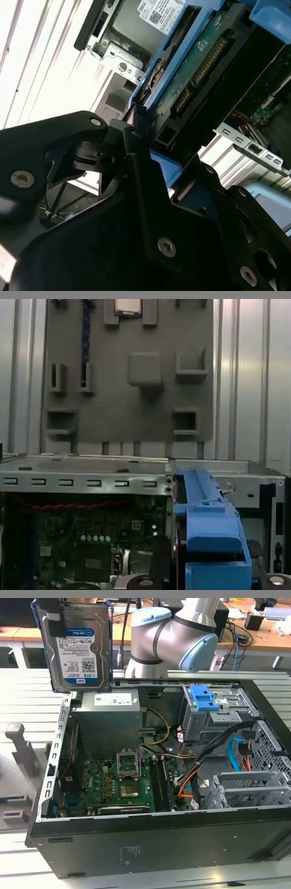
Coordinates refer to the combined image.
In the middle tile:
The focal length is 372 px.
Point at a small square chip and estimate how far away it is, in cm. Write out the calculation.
Position in the image: (129, 300)
Opposite edges: (115, 301), (141, 301)
Span in the image = 141 - 115 = 26 px
Actual span: about 3.2 cm
Distance = focal length * actual span / span in the image = 372 * 3.2 / 26 = 45.8 cm
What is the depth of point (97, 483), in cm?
29.3
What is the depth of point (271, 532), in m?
0.300
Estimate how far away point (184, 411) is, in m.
0.428
